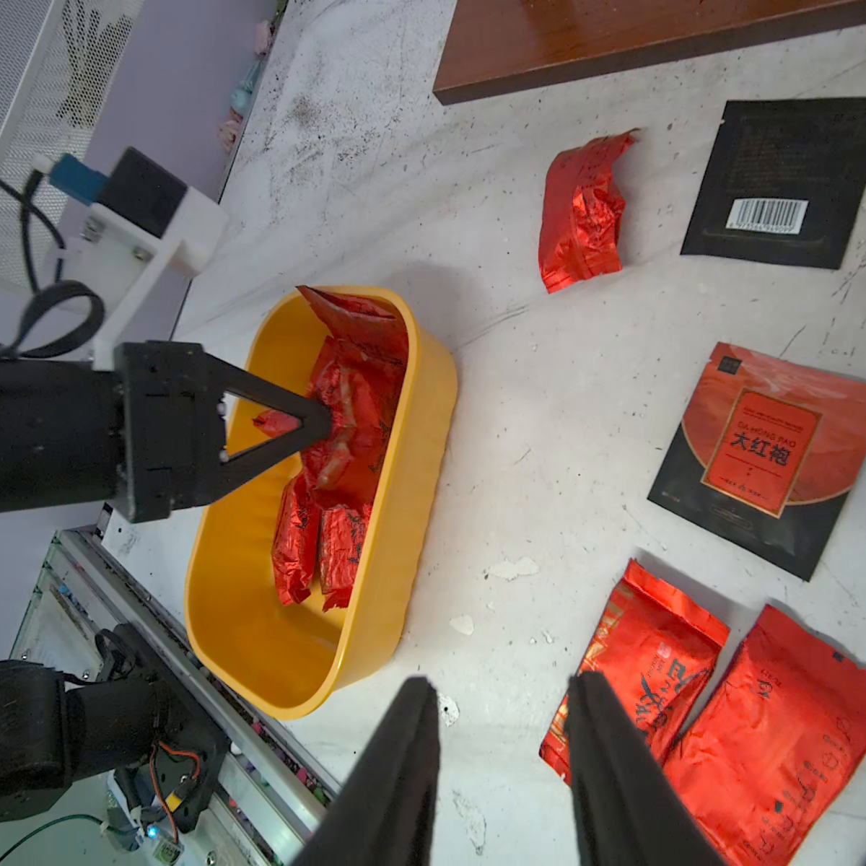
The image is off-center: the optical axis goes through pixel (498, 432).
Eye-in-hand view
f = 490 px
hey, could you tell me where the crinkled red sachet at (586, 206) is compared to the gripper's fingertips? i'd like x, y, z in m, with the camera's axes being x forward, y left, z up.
(0.187, -0.051, 0.168)
